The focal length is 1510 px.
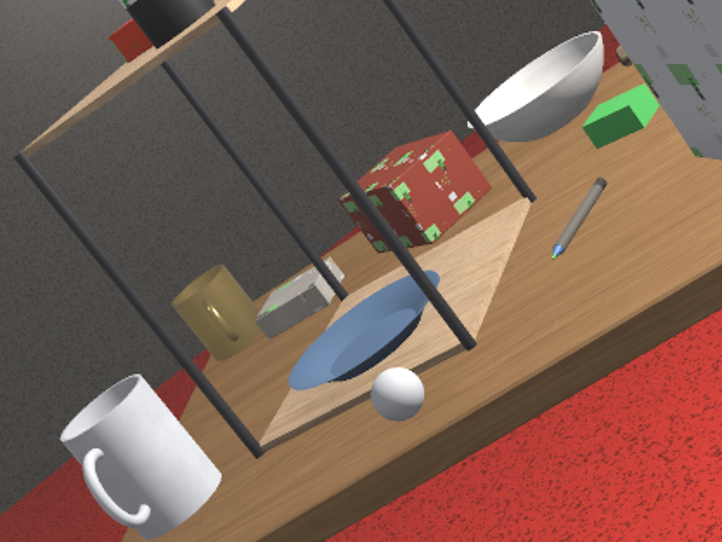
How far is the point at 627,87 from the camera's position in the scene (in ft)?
4.974

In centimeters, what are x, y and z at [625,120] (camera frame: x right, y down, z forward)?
(24.0, -13.7, 136.8)

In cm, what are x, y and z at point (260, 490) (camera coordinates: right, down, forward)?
(-8.0, 17.4, 119.9)

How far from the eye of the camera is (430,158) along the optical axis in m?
1.491

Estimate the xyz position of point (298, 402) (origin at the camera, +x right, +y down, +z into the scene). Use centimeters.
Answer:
(-5.4, 11.4, 130.5)

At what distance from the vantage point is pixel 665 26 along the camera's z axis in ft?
3.533

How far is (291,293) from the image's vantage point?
5.136ft

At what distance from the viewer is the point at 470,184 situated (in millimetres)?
1509

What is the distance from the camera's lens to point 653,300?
101.8 centimetres

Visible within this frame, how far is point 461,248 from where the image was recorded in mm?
1385

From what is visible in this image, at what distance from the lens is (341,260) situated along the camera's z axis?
1.665 meters

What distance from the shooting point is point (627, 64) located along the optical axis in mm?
1574

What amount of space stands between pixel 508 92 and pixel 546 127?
0.130 m
